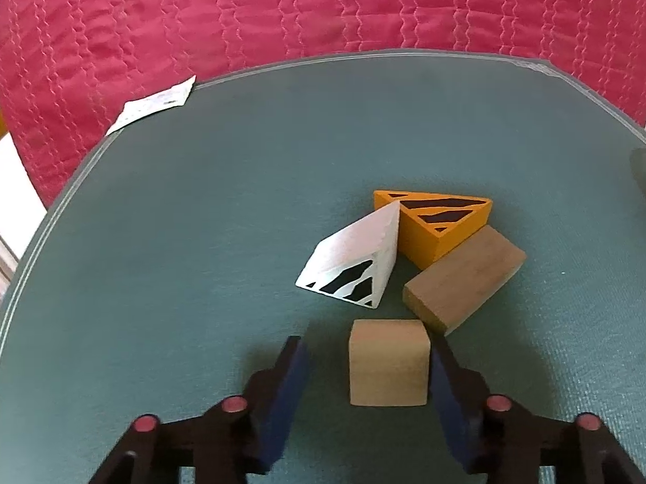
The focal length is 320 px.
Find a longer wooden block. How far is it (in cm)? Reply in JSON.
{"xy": [456, 285], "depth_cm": 13.3}
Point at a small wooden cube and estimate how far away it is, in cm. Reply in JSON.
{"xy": [388, 350], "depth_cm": 11.1}
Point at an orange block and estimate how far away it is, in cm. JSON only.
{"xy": [436, 223], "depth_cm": 13.4}
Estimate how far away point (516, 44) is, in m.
0.462
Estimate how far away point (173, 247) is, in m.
0.174
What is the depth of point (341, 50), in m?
0.447
